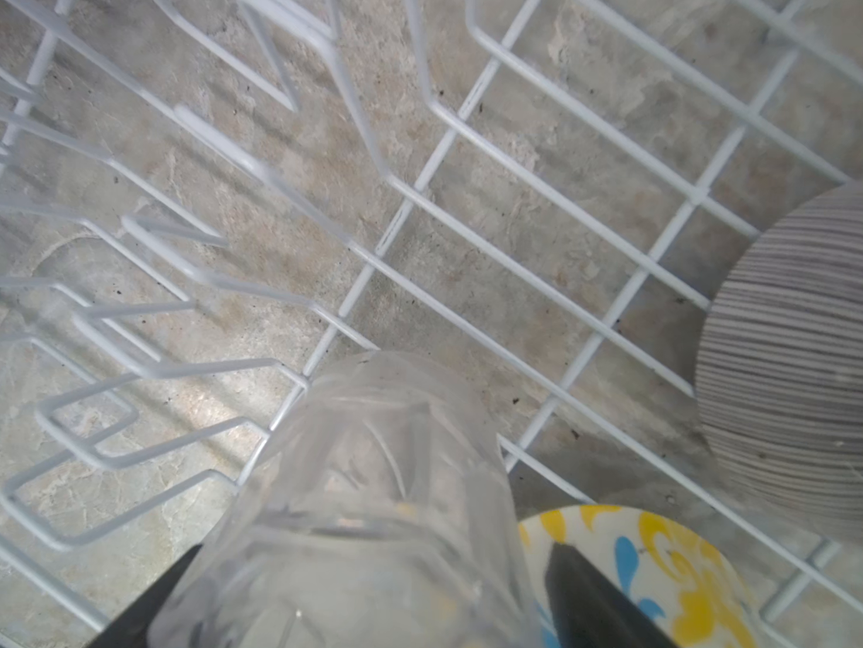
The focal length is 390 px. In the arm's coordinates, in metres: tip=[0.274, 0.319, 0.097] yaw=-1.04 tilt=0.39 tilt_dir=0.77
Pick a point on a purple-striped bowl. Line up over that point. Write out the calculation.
Purple-striped bowl: at (810, 386)
Where the gripper would land: (394, 445)
Error right in the picture ≈ 0.114 m
Error up in the picture ≈ 0.038 m
Picture right, in the arm's axes = (cos(yaw), sin(yaw)) = (cos(-1.04), sin(-1.04)) = (0.506, -0.862)
Picture up, in the arm's axes = (-sin(yaw), cos(yaw)) = (0.862, 0.506)
Move = error right · picture right + error up · picture up = 0.114 · (0.506, -0.862) + 0.038 · (0.862, 0.506) = (0.090, -0.079) m
Goal = tip + move = (0.274, 0.319) + (0.090, -0.079) = (0.364, 0.240) m
Length of the move = √(0.090² + (-0.079)²) = 0.120 m
Already lined up (within 0.02 m)? 0.120 ≥ 0.02, so no
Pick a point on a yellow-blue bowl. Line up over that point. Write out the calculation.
Yellow-blue bowl: at (671, 569)
Where the gripper would land: (394, 445)
Error right in the picture ≈ 0.091 m
Error up in the picture ≈ -0.020 m
Picture right, in the arm's axes = (cos(yaw), sin(yaw)) = (cos(-1.04), sin(-1.04)) = (0.506, -0.862)
Picture up, in the arm's axes = (-sin(yaw), cos(yaw)) = (0.862, 0.506)
Move = error right · picture right + error up · picture up = 0.091 · (0.506, -0.862) + (-0.020) · (0.862, 0.506) = (0.029, -0.089) m
Goal = tip + move = (0.274, 0.319) + (0.029, -0.089) = (0.303, 0.230) m
Length of the move = √(0.029² + (-0.089)²) = 0.094 m
Already lined up (within 0.02 m)? 0.094 ≥ 0.02, so no
